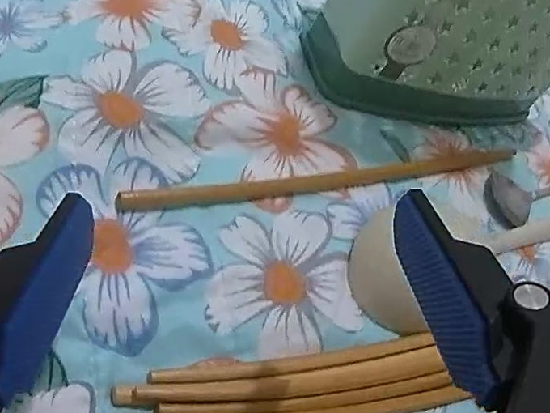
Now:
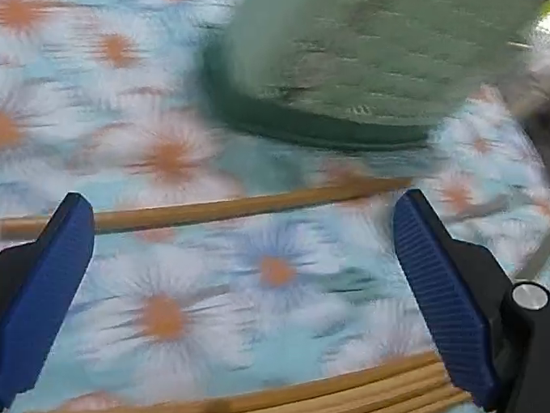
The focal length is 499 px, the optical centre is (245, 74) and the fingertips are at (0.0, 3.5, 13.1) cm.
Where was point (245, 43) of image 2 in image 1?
[343, 24]
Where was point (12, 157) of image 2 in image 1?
[135, 134]
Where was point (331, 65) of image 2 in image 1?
[429, 40]
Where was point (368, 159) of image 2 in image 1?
[469, 133]
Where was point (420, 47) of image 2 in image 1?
[513, 19]
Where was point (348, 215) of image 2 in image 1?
[454, 185]
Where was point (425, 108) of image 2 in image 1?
[522, 82]
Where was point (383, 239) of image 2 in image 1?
[485, 209]
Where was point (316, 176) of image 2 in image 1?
[422, 148]
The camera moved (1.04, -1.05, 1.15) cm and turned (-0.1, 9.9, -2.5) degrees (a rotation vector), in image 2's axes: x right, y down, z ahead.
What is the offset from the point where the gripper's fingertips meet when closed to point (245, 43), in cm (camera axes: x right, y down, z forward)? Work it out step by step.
Match in image 1: (343, 24)
Lens distortion: too large to triangulate
Depth: about 25.0 cm
Right of the camera = (x - centre x) * depth / focal length = (245 - 245) * 25.0 / 499 = 0.0 cm
Down from the camera = (y - centre y) * depth / focal length = (43 - 74) * 25.0 / 499 = -1.6 cm
From the fingertips = (right, down, depth) - fingertips = (0.0, -1.6, 25.0) - (0.0, 3.5, 13.1) = (0.0, -5.1, 11.9) cm
Would the fingertips close on that exact spot? no
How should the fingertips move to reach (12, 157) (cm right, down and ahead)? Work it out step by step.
Match in image 1: (135, 134)
Lens distortion: too large to triangulate
Depth: about 17.2 cm
Right of the camera: about -8.8 cm
Down from the camera: about 3.1 cm
From the fingertips = (right, down, depth) - fingertips = (-8.8, 3.1, 17.2) - (0.0, 3.5, 13.1) = (-8.8, -0.4, 4.1) cm
Would the fingertips close on that exact spot? no
